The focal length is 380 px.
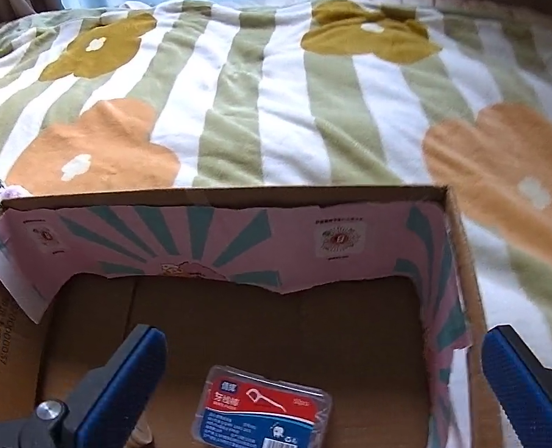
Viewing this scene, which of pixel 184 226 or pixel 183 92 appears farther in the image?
pixel 183 92

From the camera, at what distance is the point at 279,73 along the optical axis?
0.535m

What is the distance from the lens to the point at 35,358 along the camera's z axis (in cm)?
24.6

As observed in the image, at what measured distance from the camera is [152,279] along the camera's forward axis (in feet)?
0.940

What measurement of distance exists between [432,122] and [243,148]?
0.223m

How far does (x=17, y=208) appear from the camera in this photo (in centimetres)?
23.6

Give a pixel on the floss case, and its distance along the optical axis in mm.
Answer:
(264, 417), 197 mm

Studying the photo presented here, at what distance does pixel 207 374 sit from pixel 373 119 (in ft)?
1.063

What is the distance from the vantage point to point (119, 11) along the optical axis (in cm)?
73.7

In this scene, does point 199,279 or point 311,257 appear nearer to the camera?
point 311,257

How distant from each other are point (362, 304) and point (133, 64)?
0.575m

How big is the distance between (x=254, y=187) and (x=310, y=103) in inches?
11.96

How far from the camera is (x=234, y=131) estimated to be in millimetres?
417

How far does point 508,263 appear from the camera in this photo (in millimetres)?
263

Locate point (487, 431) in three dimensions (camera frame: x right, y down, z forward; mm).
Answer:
(82, 84, 115)

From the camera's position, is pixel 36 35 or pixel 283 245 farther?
pixel 36 35

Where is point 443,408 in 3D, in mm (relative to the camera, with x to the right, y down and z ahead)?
(86, 99, 167)

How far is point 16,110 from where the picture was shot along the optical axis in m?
0.506
